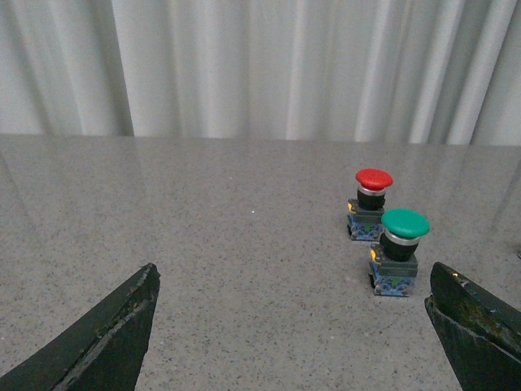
1. camera fixed. does the red button at (375, 179) move left or right to get centred horizontally?
left
2. Is the gripper opening of 1.6cm too narrow to fit around the green button at (405, 223)? Return a boolean.
true
3. Does the width of the red button at (375, 179) exceed 8cm? Return a boolean.
false
